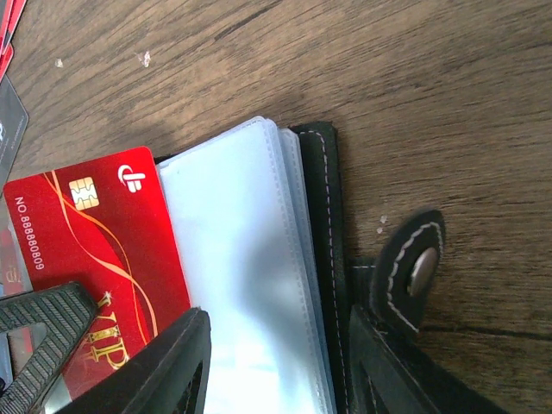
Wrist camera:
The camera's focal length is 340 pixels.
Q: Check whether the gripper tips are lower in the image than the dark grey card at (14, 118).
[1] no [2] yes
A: [2]
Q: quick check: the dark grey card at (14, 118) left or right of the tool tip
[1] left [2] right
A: [1]
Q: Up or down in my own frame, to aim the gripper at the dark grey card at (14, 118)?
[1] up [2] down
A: [1]
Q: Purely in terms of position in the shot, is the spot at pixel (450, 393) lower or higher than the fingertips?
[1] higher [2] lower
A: [2]
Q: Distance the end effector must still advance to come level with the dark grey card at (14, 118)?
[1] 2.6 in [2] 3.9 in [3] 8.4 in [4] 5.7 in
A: [4]
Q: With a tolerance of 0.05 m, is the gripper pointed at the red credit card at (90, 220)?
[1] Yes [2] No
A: [2]
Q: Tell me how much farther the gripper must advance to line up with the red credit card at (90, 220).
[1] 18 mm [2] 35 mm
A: [2]
